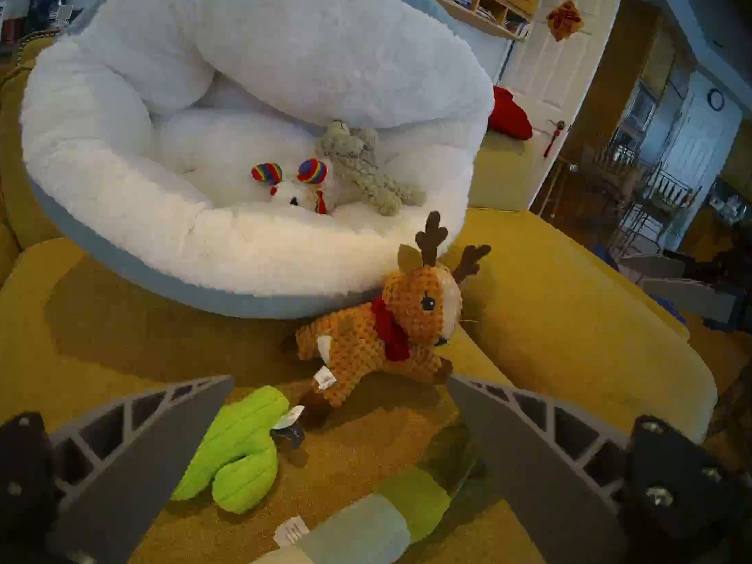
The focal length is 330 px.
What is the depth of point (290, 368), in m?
0.31
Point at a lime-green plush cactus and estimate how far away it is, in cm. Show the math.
Location: (235, 457)
Edges: (215, 501), (277, 389)
Size in pixels = sqrt((277 - 215)^2 + (501 - 389)^2) = 128 px
Real size ≈ 8.7 cm
Depth = focal length * real size / size in pixels = 330 * 8.7 / 128 = 22.4 cm
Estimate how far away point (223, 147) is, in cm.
41.2
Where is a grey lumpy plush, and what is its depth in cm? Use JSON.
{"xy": [350, 151], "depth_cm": 35.4}
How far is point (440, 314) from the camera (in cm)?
26.4
